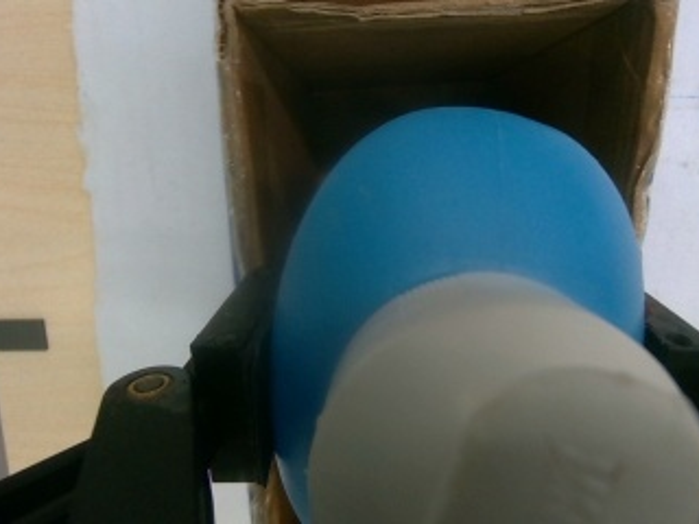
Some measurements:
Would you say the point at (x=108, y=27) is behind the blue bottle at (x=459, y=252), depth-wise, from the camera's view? Yes.
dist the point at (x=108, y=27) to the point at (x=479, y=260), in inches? 11.0 inches.
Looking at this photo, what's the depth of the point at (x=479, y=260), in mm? 77 millimeters.
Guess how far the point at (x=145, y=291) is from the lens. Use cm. 29.9 centimeters.
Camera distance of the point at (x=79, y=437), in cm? 33.5 centimeters.
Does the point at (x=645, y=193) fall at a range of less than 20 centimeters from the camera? Yes.
